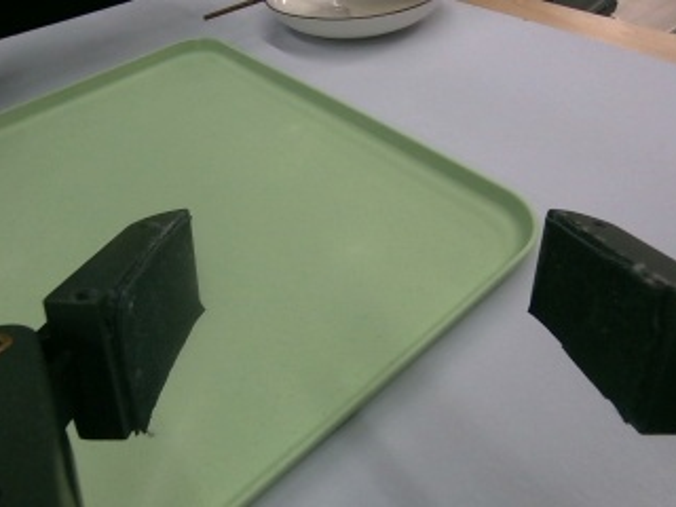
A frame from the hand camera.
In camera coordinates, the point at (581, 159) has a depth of 0.278 meters.
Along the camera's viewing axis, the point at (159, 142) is 0.334 meters out.
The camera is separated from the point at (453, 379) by 0.190 meters.
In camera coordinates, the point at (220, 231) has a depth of 0.262 meters.
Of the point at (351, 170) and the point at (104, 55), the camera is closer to the point at (351, 170).
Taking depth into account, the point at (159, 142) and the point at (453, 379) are 0.264 meters apart.
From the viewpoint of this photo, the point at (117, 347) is 0.071 meters away.
